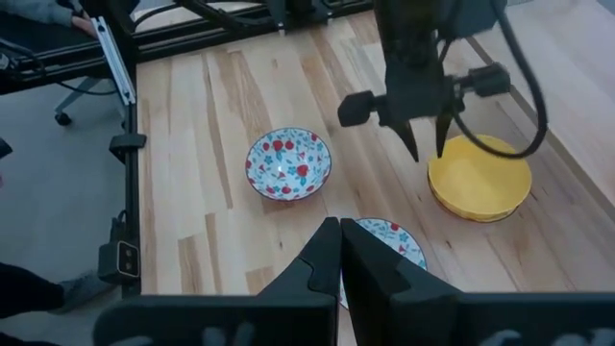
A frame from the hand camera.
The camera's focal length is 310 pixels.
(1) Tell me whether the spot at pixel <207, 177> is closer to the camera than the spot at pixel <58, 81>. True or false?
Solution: True.
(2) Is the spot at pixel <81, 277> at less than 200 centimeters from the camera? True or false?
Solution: True.
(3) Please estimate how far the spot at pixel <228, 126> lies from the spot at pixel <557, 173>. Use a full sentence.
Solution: Measured in 3D, the distance from the spot at pixel <228, 126> to the spot at pixel <557, 173> is 53.5 centimeters.
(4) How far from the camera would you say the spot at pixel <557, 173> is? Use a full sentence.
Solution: The depth of the spot at pixel <557, 173> is 47.3 centimeters.
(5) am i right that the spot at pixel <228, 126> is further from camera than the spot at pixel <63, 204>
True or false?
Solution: False.
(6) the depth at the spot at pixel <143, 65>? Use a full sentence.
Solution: The range from the camera to the spot at pixel <143, 65> is 63.2 centimeters.
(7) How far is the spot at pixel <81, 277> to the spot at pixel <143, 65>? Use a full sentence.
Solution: The Euclidean distance from the spot at pixel <81, 277> to the spot at pixel <143, 65> measures 101.3 centimeters.
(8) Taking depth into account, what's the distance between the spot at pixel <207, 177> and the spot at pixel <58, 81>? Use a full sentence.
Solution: From the spot at pixel <207, 177> to the spot at pixel <58, 81> it is 41.1 centimeters.
